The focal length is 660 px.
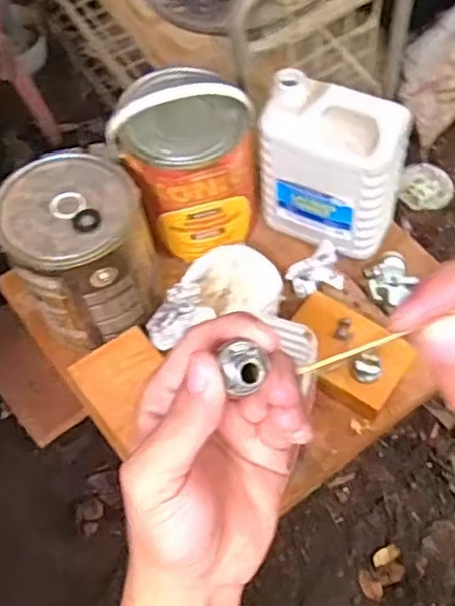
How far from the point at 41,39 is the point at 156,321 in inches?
76.71

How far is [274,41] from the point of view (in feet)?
3.285

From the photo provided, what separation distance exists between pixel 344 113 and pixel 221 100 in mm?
157

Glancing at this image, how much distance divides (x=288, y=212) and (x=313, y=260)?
7.5 centimetres

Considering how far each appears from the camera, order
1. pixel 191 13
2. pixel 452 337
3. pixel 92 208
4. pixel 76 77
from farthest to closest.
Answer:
pixel 76 77 → pixel 191 13 → pixel 92 208 → pixel 452 337

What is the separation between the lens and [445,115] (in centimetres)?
201.9

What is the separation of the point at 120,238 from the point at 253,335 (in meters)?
0.535

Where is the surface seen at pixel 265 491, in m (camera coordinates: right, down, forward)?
(0.018, 0.088, 0.302)

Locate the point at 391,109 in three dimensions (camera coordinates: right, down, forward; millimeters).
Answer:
(191, -224, 783)

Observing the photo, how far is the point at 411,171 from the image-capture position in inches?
81.11

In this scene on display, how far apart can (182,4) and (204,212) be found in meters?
0.354

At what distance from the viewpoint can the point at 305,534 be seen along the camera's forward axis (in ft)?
4.976

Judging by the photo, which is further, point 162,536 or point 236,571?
point 236,571

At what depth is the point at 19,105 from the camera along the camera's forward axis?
2.076 m

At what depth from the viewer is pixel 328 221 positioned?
2.990 feet

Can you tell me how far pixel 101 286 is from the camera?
0.792 metres

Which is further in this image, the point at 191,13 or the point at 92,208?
the point at 191,13

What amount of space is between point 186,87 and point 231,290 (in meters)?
0.266

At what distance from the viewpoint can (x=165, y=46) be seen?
137.0 centimetres

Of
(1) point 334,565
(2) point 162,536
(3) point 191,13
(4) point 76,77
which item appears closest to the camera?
(2) point 162,536

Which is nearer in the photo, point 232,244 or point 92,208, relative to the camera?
point 92,208

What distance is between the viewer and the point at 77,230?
2.555 feet

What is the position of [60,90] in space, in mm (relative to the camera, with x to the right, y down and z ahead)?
(-596, -759, 2543)
